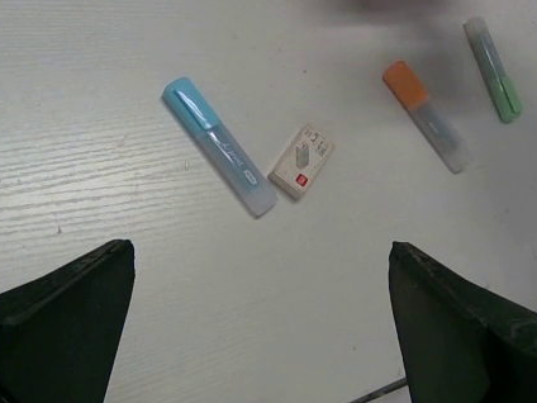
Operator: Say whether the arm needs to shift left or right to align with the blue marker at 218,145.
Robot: Going by the photo, left.
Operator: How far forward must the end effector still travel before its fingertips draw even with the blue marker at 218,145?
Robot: 7.1 inches or so.
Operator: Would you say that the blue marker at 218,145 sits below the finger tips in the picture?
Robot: No.
